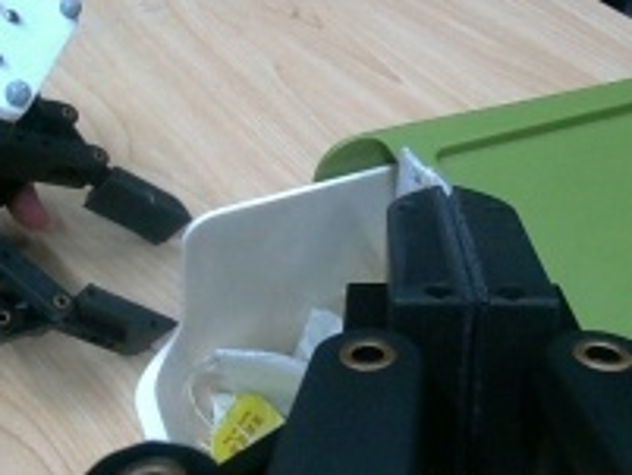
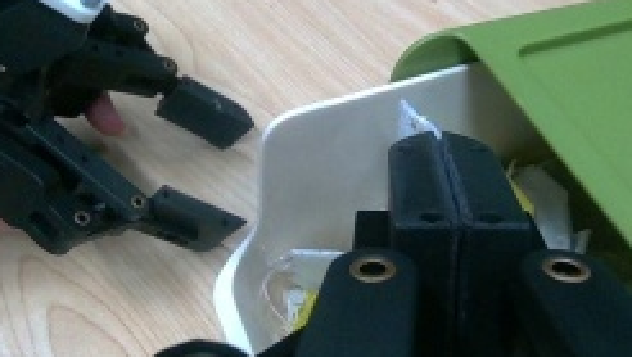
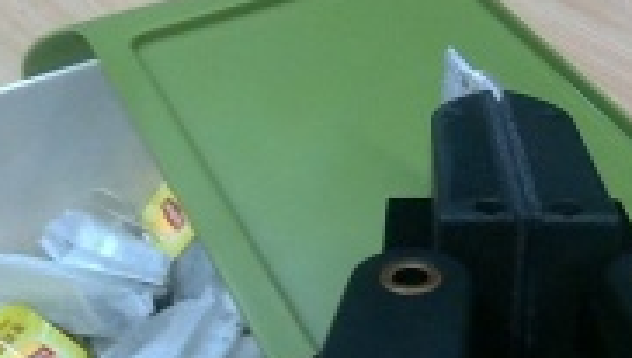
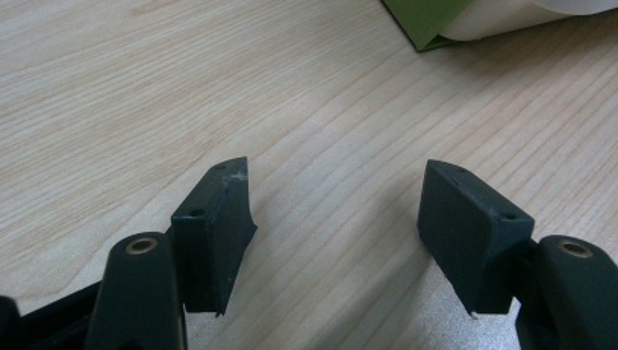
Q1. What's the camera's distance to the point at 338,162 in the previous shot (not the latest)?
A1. about 19.5 centimetres

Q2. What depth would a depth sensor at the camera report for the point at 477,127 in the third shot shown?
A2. about 10.5 centimetres

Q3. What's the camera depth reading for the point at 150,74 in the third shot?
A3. about 21.3 centimetres

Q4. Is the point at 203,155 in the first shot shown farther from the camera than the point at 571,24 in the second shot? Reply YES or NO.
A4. YES

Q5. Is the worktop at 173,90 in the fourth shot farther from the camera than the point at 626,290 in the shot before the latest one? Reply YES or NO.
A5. YES

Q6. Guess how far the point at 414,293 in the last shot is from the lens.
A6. about 9.9 centimetres

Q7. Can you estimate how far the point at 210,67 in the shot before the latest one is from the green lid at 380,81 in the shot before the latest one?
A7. about 4.8 centimetres

